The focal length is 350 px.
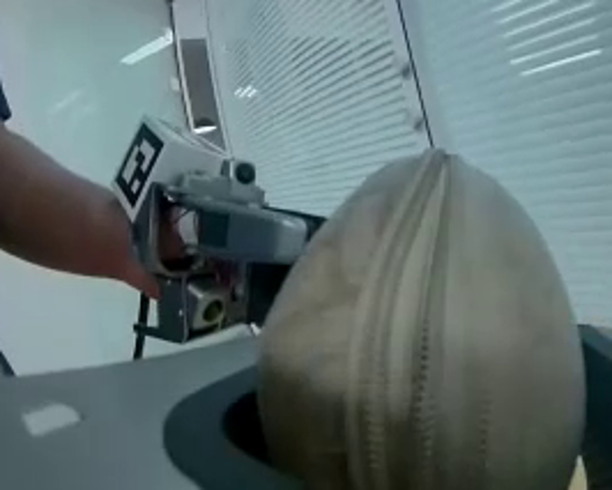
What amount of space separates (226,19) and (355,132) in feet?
3.136

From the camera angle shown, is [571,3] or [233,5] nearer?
[571,3]

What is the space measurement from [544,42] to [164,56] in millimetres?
2529

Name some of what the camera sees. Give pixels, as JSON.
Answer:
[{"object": "case", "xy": [426, 378]}]

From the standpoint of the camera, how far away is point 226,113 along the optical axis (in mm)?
1559

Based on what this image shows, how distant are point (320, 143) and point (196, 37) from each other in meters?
1.941

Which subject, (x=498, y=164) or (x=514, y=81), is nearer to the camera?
(x=514, y=81)

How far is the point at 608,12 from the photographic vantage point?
24.9cm

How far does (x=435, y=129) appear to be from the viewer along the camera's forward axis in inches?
22.50

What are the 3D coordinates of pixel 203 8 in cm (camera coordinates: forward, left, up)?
(149.1, 56.2, 104.3)

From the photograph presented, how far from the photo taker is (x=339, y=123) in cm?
82.9

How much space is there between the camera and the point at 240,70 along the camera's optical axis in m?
1.301

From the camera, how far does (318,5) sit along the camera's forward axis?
0.762m

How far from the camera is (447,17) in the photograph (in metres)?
0.463

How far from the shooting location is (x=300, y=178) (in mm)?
1111

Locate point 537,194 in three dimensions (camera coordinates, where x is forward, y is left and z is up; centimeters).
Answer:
(44.6, -34.4, 6.6)

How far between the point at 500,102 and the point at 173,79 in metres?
2.407
